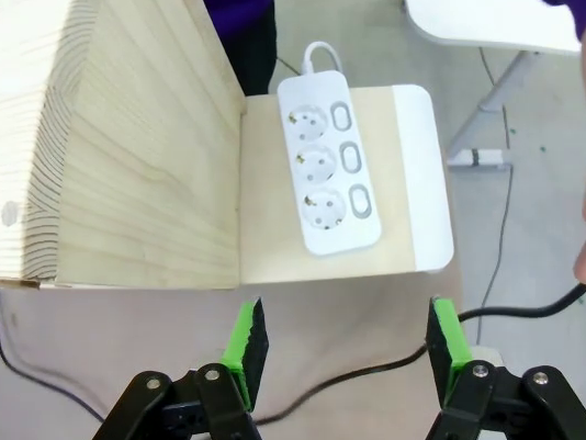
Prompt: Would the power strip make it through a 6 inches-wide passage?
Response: Yes.

